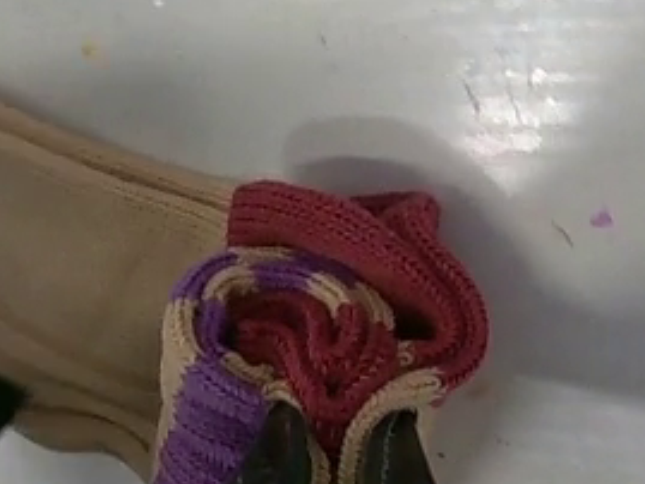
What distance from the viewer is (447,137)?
14.5 centimetres

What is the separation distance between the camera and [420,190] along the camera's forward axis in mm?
151

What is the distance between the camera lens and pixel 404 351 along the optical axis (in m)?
0.141

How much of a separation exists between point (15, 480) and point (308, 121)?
0.159 meters

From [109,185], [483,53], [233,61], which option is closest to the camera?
[483,53]

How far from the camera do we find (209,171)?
173 millimetres

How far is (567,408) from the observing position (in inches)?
6.08

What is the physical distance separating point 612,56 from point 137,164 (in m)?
0.091

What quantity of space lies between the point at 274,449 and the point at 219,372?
2.4cm

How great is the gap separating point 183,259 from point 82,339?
0.033m

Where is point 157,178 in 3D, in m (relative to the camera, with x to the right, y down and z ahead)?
(-0.030, -0.011, 0.177)

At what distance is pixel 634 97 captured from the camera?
127mm

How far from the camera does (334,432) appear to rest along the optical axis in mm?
132

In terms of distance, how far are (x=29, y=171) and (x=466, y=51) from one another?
0.306 ft

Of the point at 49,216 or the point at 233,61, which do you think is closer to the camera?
the point at 233,61

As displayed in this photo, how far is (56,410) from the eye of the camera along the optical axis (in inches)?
8.09

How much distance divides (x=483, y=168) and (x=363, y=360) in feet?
0.113

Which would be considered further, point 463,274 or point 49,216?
point 49,216

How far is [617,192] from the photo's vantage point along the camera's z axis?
0.439 feet

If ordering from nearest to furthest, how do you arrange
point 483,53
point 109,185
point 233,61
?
point 483,53
point 233,61
point 109,185

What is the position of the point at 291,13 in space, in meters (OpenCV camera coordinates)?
(-0.005, -0.035, 0.150)

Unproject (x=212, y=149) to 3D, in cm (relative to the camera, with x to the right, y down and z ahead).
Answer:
(-1.9, -1.6, 17.1)
